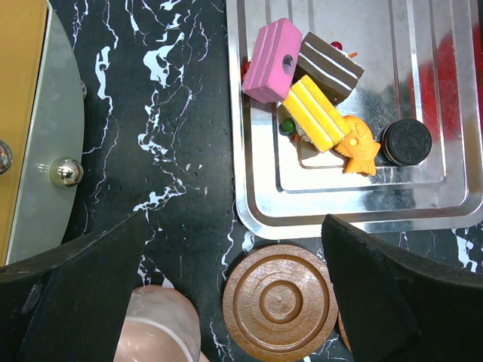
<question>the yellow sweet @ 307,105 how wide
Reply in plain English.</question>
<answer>It measures about 1.3 inches.</answer>
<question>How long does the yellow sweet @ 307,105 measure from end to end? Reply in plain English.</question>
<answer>It comes to about 2.5 inches.</answer>
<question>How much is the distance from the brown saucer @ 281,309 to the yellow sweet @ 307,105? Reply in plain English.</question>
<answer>Looks like 7.4 inches.</answer>
